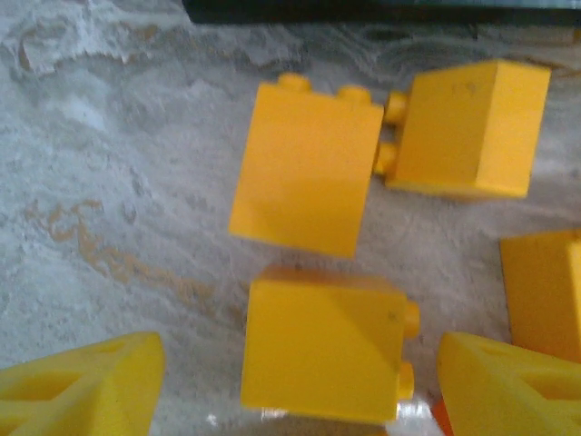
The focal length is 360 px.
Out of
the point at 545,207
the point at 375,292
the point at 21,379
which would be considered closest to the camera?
the point at 21,379

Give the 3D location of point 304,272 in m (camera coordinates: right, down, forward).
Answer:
(0.003, 0.017, 0.110)

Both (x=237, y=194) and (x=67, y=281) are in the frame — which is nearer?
(x=237, y=194)

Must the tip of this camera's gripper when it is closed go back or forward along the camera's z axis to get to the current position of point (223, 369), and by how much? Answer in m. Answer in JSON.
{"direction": "forward", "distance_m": 0.026}

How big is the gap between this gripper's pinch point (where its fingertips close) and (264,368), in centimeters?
1.1

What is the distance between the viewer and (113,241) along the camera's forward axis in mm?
121

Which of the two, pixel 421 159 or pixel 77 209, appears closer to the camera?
pixel 421 159

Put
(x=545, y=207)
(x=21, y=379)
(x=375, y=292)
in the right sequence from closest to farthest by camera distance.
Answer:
(x=21, y=379) < (x=375, y=292) < (x=545, y=207)

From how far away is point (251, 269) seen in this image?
11.9 centimetres

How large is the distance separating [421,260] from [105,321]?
108 mm

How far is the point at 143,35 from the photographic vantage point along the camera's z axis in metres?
0.122

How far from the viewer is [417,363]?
116 millimetres

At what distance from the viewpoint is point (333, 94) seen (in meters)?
0.119

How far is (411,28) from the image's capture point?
11.8cm

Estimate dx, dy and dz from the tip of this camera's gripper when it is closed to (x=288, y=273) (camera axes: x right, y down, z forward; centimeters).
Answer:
(-0.3, -1.9, 1.1)

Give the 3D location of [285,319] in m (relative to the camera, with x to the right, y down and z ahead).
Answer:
(-0.002, 0.025, 0.087)

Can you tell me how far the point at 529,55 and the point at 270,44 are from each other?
0.281 ft

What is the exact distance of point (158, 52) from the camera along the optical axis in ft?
0.398

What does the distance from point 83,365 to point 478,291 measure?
11.2 centimetres

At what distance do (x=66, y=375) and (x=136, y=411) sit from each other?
0.019 m

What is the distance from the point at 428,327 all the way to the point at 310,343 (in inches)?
1.96

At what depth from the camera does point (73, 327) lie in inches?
4.77

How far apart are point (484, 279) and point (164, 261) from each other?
0.348 ft

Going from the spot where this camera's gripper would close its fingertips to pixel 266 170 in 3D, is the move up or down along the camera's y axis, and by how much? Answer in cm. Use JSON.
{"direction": "up", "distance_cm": 4.7}

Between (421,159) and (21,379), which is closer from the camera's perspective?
(21,379)

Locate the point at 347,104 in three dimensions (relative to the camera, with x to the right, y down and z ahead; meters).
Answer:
(0.013, -0.028, 0.086)

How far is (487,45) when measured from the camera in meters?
0.117
